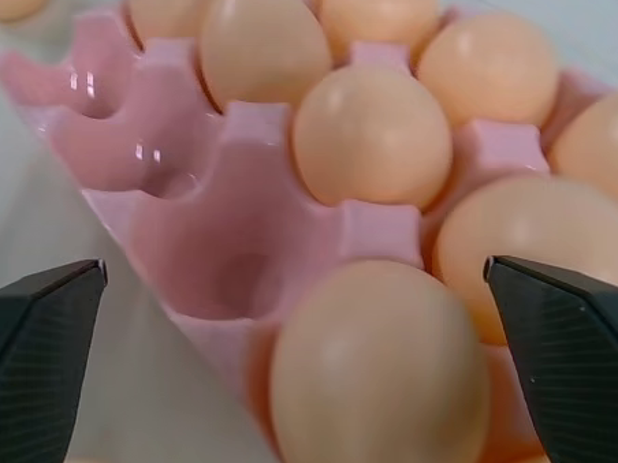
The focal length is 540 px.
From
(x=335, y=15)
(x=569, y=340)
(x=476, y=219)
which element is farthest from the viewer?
(x=335, y=15)

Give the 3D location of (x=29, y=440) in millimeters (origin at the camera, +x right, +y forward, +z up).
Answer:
(-35, 66, -27)

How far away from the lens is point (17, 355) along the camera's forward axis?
0.207 feet

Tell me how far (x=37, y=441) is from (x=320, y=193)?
8.4cm

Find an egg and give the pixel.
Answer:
(378, 387)

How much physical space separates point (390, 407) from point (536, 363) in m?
0.02

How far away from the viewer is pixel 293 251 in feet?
0.46

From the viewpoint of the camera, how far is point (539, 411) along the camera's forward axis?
8.5 centimetres

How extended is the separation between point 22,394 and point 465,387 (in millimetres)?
69

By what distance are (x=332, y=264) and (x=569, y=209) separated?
0.163 ft

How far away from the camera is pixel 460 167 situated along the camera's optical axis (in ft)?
0.44

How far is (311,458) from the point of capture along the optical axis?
92 mm

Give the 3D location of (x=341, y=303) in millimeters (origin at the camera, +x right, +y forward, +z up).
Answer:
(6, 100, -13)

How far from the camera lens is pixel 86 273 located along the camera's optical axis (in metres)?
0.09

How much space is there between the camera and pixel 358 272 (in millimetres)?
105

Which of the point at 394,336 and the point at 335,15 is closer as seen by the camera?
the point at 394,336

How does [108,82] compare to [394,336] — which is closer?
[394,336]

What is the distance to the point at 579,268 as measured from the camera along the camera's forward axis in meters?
0.11
